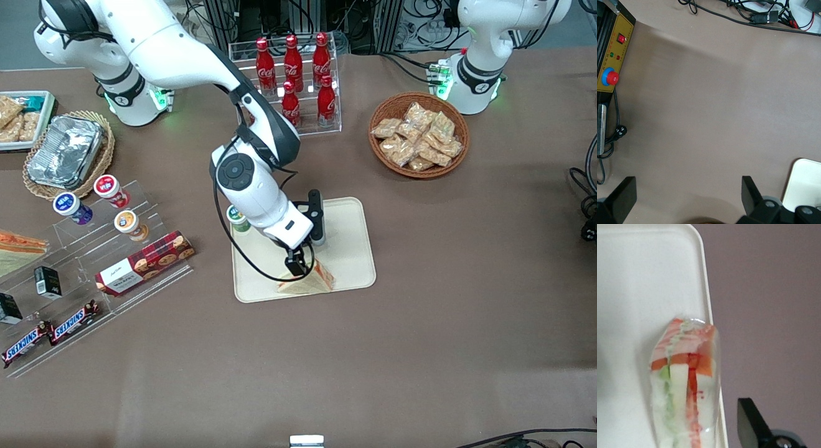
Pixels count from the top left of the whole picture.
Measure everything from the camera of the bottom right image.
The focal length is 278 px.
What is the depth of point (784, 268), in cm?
33.4
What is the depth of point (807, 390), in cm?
30.9
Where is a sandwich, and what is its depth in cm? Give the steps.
Location: (685, 396)
Edges: (651, 396), (717, 396)
Span in the image = 717 - 651 = 66 px
Actual span ≈ 5.4 cm
Depth = focal length · actual span / span in the image = 278 · 5.4 / 66 = 22.7 cm
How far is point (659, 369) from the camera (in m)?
0.21
